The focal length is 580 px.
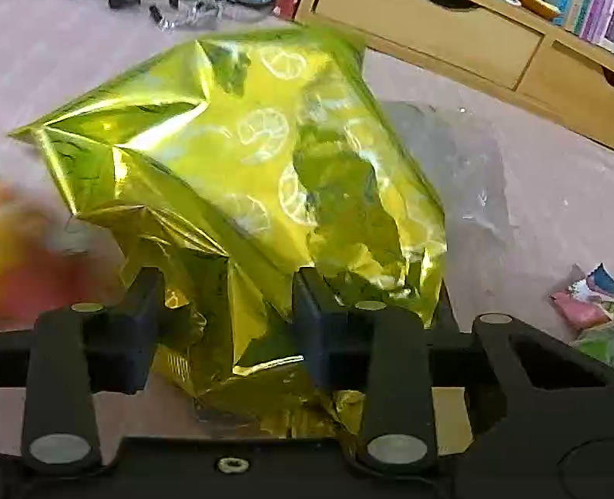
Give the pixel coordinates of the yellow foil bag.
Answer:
[260, 181]

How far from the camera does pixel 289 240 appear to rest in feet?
0.45

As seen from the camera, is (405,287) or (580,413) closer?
(580,413)

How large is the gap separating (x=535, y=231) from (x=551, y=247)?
0.048ft

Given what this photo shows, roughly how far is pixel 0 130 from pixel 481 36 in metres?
0.46

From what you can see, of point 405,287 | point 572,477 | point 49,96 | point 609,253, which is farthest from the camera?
point 609,253

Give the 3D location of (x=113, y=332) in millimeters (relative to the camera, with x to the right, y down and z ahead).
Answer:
(-33, 15, 95)

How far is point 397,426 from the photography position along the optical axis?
2.67 inches

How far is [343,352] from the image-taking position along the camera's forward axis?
0.323ft

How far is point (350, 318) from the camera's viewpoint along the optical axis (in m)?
0.10

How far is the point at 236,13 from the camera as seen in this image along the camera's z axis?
1.465 feet

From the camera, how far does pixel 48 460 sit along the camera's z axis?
0.193 feet

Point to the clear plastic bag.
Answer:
(460,158)

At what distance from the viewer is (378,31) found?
51.5 cm

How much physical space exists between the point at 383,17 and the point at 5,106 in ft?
1.23

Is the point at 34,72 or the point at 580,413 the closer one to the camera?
the point at 580,413

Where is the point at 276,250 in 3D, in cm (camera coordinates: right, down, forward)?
(-0.7, 0.0, 13.7)

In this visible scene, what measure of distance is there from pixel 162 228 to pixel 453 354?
8.2 cm

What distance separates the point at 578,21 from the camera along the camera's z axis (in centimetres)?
52.8
